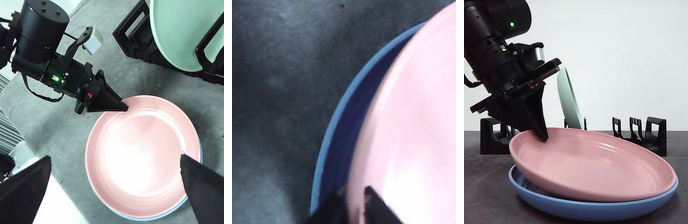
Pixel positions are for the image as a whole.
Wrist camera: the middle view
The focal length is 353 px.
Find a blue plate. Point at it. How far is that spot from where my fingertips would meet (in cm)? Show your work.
Where the fingertips would meet: at (357, 198), depth ≈ 12.3 cm
Blue plate: at (342, 137), depth ≈ 16.5 cm
Forward = object depth − fingertip depth = 16.5 − 12.3 = 4.2 cm
Right of the fingertips ≈ -0.7 cm
Down from the fingertips ≈ -1.9 cm
Total distance = √(forward² + right² + down²) = √(4.2² + (-0.7)² + (-1.9)²) = 4.7 cm
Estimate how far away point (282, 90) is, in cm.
17.8
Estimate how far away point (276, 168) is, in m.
0.173
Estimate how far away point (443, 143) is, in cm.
15.0
